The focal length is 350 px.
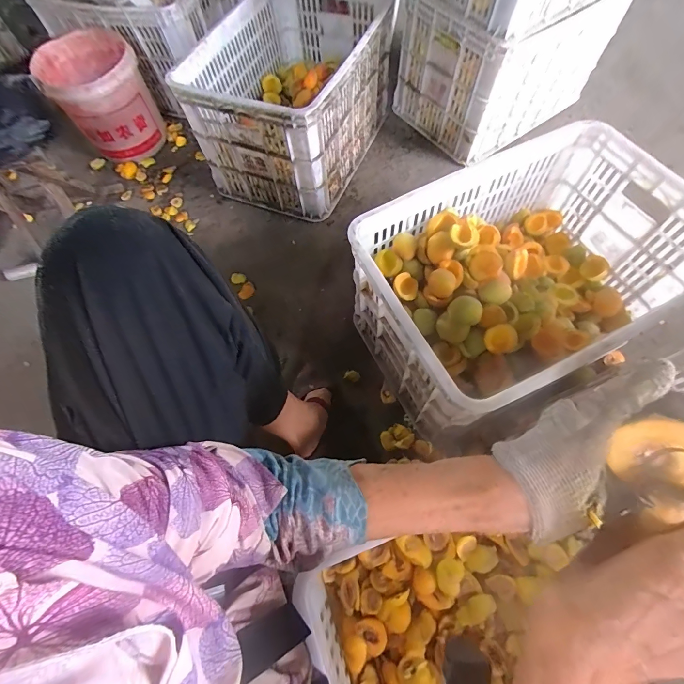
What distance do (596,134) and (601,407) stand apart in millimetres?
621

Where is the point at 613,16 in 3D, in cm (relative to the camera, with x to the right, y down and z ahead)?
(65.2, -78.2, 83.4)

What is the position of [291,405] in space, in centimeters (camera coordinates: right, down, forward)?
(-7.3, 9.2, 49.8)

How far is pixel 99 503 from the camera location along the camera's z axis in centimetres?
18.6

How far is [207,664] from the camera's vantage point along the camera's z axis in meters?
0.210

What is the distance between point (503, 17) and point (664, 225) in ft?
1.664

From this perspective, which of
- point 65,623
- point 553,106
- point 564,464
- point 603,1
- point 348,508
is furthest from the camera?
point 553,106

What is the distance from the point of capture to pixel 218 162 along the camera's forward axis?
2.924 ft

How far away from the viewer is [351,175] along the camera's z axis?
39.05 inches

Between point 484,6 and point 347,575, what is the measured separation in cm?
103.2

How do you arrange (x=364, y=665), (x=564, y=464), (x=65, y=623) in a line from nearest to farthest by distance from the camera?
(x=65, y=623) → (x=564, y=464) → (x=364, y=665)

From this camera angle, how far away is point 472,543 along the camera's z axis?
41.5 cm

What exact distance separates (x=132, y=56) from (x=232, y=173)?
0.447 m

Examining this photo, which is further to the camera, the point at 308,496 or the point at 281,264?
the point at 281,264

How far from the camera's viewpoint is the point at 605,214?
2.145 feet

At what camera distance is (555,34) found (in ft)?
2.536

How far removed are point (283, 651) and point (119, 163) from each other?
1242 mm

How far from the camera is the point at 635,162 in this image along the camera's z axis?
0.571 m

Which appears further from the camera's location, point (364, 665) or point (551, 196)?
point (551, 196)

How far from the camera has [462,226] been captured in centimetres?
57.5

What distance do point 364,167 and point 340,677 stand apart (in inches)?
43.32

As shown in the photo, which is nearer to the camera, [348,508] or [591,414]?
[591,414]

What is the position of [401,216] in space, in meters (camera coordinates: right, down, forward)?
(0.101, -0.211, 0.583)
